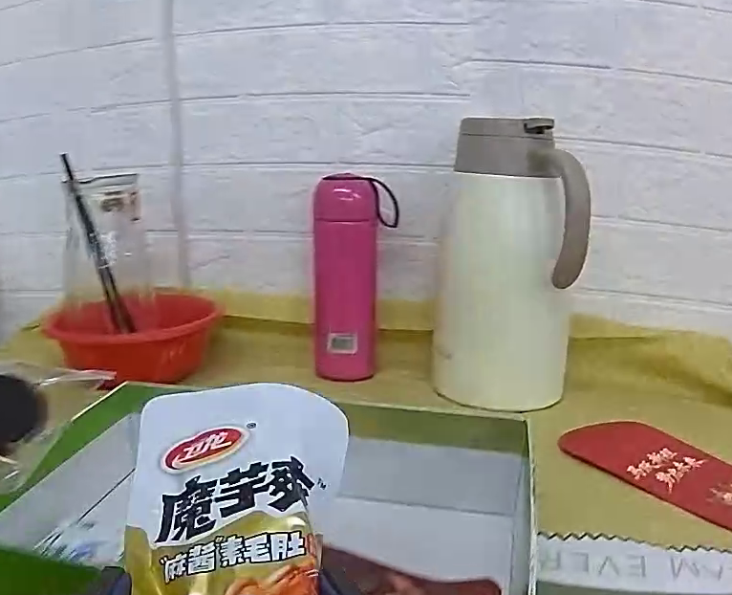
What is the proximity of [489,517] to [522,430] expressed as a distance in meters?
0.06

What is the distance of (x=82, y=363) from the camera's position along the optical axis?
0.66 metres

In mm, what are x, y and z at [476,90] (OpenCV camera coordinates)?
(118, -212, 708)

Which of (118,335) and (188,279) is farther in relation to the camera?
(188,279)

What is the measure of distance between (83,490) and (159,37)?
537 mm

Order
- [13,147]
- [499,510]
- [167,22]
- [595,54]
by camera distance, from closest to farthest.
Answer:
1. [499,510]
2. [595,54]
3. [167,22]
4. [13,147]

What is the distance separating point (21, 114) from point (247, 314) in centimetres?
38.6

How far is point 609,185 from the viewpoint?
27.68 inches

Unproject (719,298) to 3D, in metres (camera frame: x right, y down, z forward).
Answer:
(0.382, -0.011, 0.702)

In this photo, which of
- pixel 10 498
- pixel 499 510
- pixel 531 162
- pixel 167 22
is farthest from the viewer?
pixel 167 22

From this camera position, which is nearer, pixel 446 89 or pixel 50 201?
pixel 446 89

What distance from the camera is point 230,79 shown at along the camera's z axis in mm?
749

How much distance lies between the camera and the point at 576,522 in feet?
1.46

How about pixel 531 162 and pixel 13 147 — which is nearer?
pixel 531 162

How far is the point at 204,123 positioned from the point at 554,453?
501 mm

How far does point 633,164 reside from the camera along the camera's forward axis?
0.69 metres

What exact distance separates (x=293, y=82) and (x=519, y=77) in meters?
0.23

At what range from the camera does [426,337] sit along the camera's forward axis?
2.498 ft

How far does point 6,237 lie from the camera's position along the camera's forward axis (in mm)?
840

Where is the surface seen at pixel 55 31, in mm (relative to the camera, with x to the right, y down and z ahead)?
(-356, -337, 767)

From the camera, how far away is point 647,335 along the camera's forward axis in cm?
70.7

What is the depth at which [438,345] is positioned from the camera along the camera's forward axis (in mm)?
684

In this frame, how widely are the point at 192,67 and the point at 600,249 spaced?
0.47 meters
